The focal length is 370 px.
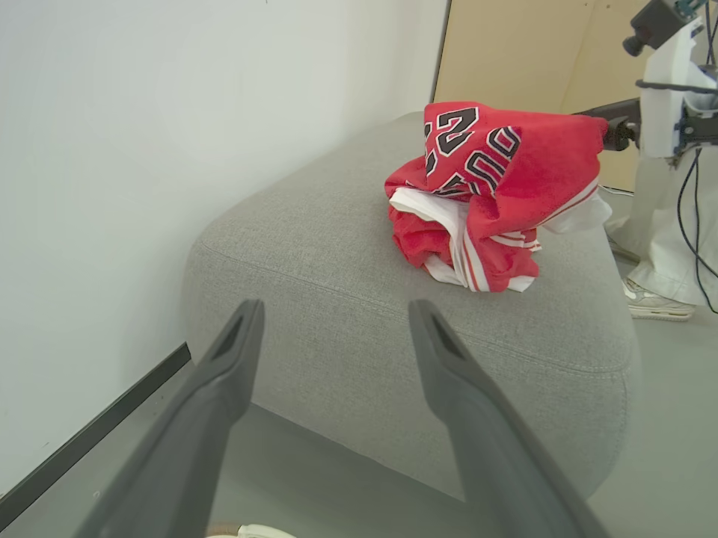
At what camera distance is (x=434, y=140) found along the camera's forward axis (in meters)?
0.355

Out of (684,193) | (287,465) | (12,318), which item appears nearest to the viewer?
(12,318)

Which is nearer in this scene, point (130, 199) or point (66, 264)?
point (66, 264)

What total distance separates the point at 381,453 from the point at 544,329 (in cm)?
23.1

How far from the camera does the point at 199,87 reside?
1.638 ft

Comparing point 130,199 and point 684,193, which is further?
point 684,193

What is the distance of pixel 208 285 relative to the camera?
430mm

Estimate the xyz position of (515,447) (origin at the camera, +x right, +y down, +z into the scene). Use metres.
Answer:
(0.027, 0.030, 0.063)

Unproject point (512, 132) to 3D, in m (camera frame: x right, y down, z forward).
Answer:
(0.126, -0.112, 0.300)

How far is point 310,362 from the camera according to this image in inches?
15.77

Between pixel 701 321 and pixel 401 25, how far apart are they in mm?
1144

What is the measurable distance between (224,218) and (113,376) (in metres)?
0.305

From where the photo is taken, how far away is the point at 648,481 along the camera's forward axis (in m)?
0.559

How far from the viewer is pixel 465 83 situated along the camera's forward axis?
4.160ft

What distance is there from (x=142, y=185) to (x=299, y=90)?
0.388m

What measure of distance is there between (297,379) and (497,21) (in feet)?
4.204

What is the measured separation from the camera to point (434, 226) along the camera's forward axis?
0.341m

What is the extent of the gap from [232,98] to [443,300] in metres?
0.466

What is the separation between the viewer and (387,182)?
1.471ft

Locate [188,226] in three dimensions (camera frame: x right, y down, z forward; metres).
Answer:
(-0.274, -0.067, 0.570)

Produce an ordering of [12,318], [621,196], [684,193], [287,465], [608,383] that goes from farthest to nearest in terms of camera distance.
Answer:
1. [621,196]
2. [684,193]
3. [287,465]
4. [12,318]
5. [608,383]

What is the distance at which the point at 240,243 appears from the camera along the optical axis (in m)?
0.423

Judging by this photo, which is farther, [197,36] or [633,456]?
[633,456]
